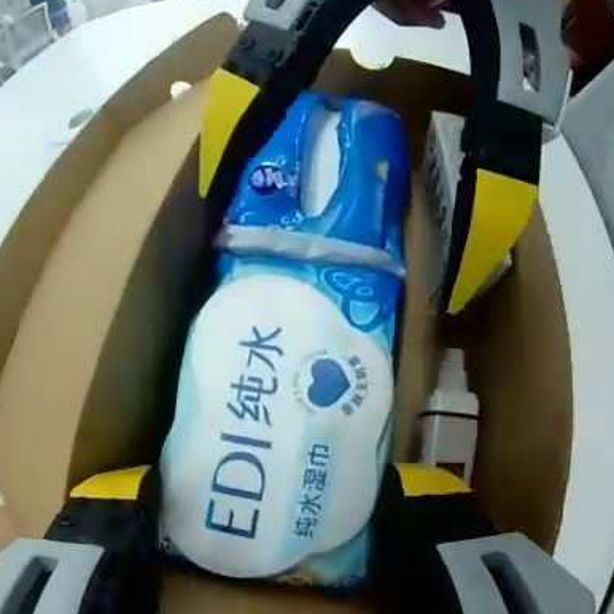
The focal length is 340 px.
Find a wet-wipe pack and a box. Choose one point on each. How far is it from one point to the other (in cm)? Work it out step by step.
Wet-wipe pack: pixel (277, 443), depth ≈ 10.5 cm
Box: pixel (62, 376), depth ≈ 10.7 cm
Gap across the image ≈ 8.1 cm
Depth gap = 10.7 − 10.5 = 0.2 cm
Distance = √(gap across the image² + depth gap²) = √(8.1² + 0.2²) = 8.1 cm
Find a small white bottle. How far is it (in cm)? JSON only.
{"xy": [450, 415], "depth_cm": 13.2}
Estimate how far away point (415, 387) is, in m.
0.16
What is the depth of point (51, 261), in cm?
20.4
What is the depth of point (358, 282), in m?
0.14
